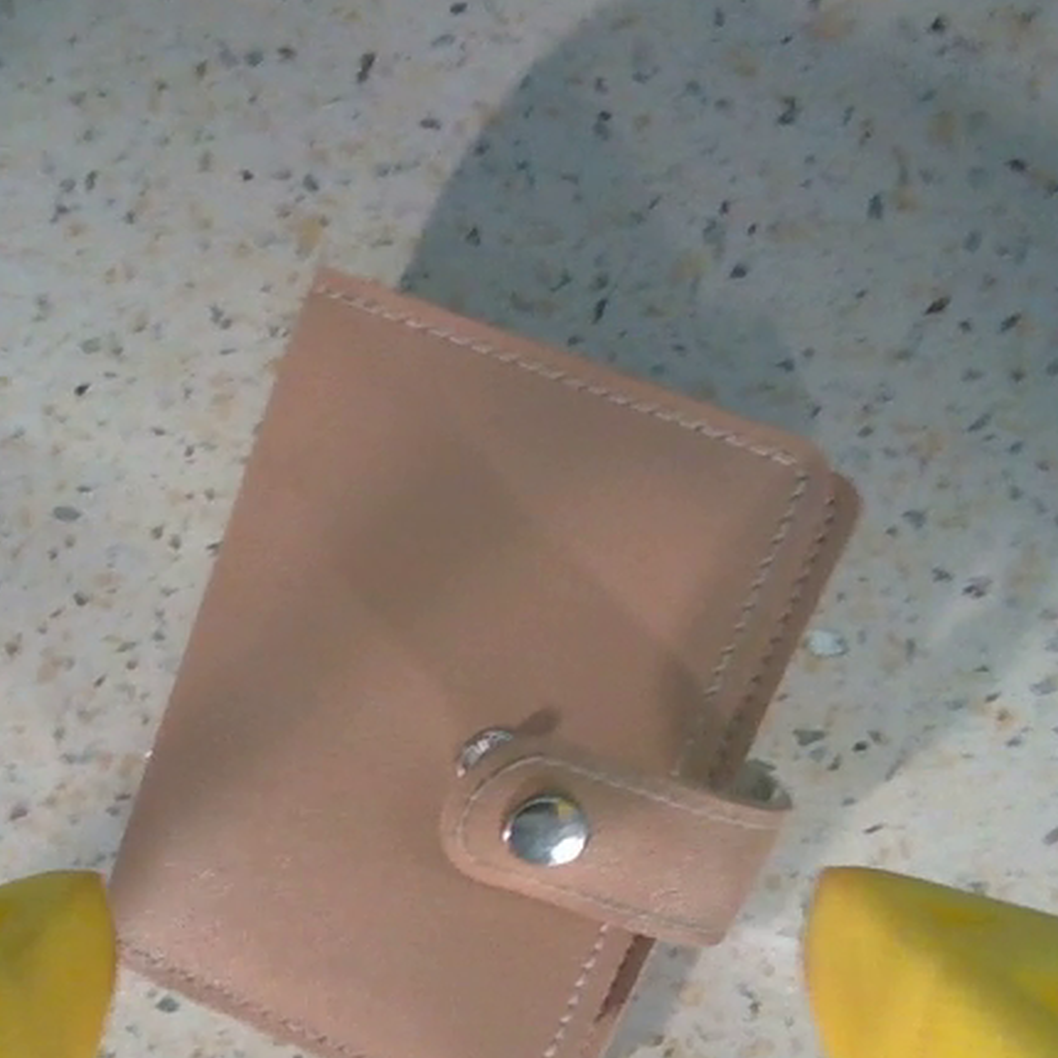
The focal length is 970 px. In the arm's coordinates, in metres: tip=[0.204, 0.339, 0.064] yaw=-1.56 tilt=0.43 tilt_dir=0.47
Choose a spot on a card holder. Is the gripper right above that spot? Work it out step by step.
Card holder: at (515, 589)
Going straight down, the gripper lands at: (498, 830)
Offset right in the image ≈ 0.001 m
Offset up in the image ≈ 0.029 m
Image right, in the arm's axes = (cos(yaw), sin(yaw)) = (cos(-1.56), sin(-1.56)) = (0.011, -1.000)
Image up, in the arm's axes = (-sin(yaw), cos(yaw)) = (1.000, 0.011)
Move = offset right × image right + offset up × image up = 0.001 × (0.011, -1.000) + 0.029 × (1.000, 0.011) = (0.029, -0.001) m
New position = tip + move = (0.204, 0.339) + (0.029, -0.001) = (0.233, 0.338) m
Distance to move = √(0.029² + (-0.001)²) = 0.029 m
Lined up (within 0.02 m)? 0.029 ≥ 0.02, so no
